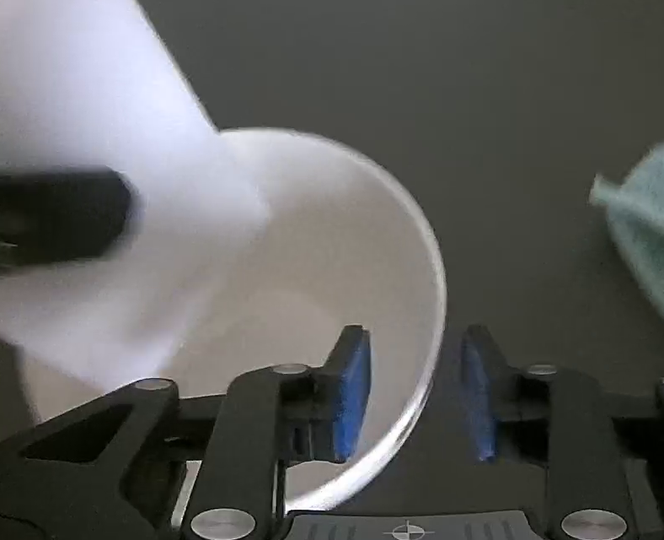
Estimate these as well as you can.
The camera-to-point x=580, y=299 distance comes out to 21 centimeters.
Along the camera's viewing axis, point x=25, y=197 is 10 centimeters out.
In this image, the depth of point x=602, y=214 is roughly 23 centimeters.
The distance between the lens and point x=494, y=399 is 10 centimeters.
